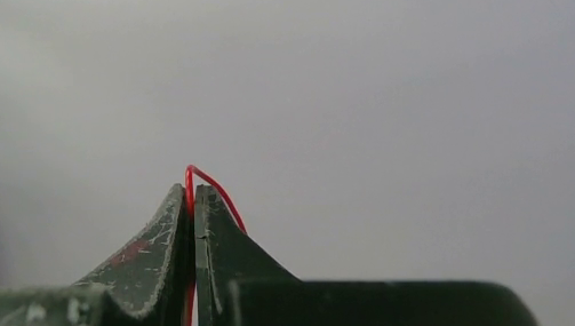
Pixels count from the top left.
[request] Does point column 245, row 248 lie beyond 0.05m of the camera? Format: JSON
[reply] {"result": true}
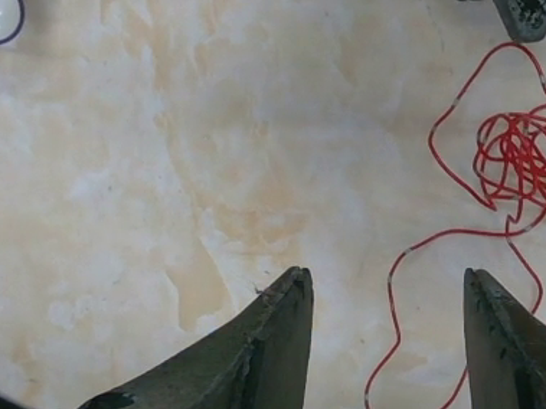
[request] Does point column 424, row 16 lie beyond 0.5m of the camera? Format: JSON
[reply] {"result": false}
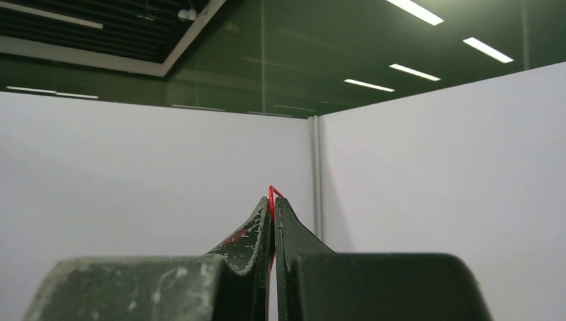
[request] Does point column 187, row 39 lie beyond 6m of the camera? Format: JSON
[reply] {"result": false}
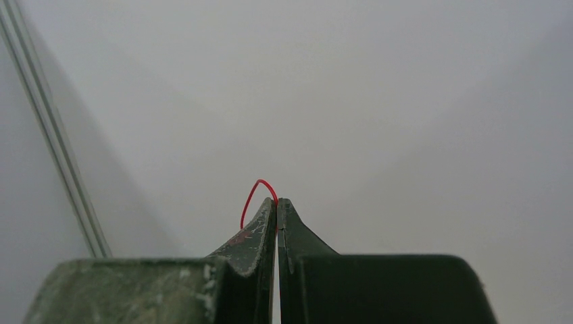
[request] Does point column 450, row 248 lie beyond 0.3m of the camera? Format: JSON
[reply] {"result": true}
